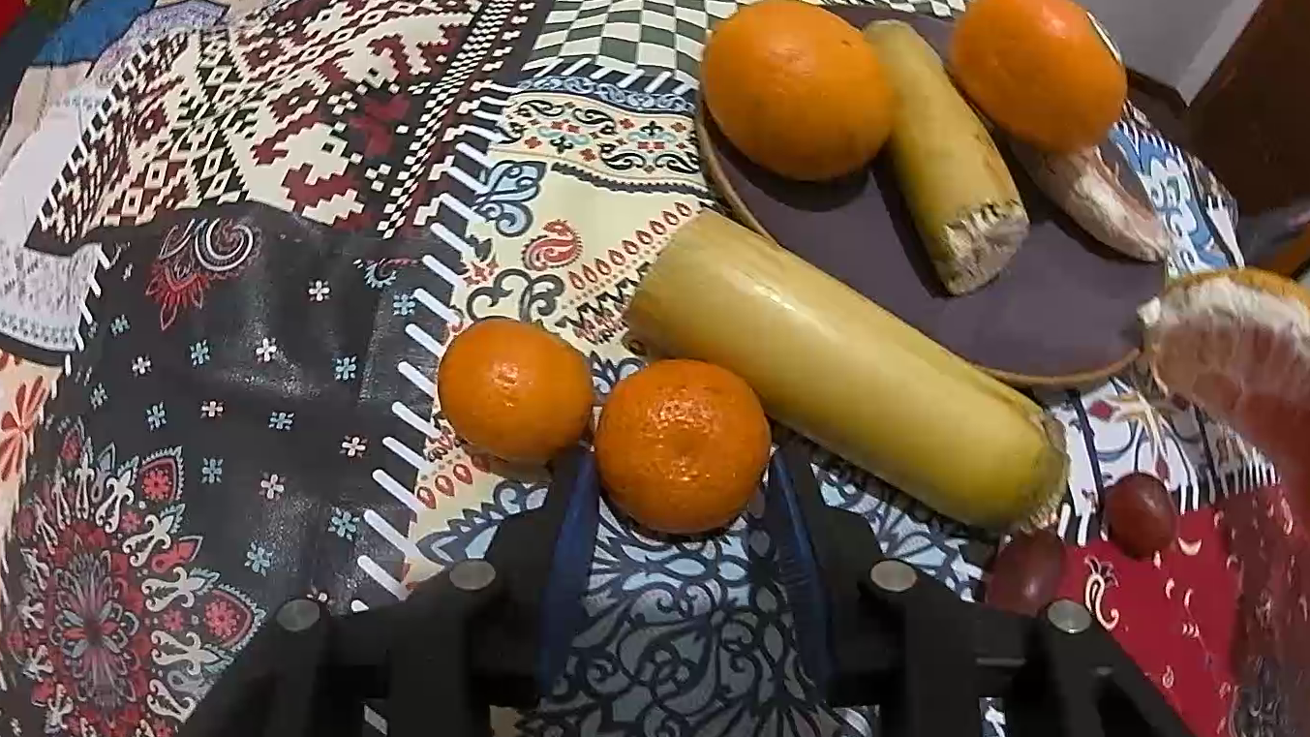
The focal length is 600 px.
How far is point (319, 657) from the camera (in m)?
0.056
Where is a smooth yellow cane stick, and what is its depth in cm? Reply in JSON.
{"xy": [842, 382], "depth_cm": 12.3}
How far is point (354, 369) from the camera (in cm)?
12.6
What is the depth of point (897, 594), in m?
0.072
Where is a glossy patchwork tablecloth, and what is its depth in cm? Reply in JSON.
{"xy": [232, 309], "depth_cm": 12.0}
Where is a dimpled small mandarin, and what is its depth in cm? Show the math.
Pixel: (683, 445)
Edge pixels: (594, 447), (771, 447)
Size in pixels = 771 - 594 = 177 px
Physical size ~ 3.5 cm
Depth = focal length * physical size / size in pixels = 600 * 3.5 / 177 = 11.9 cm
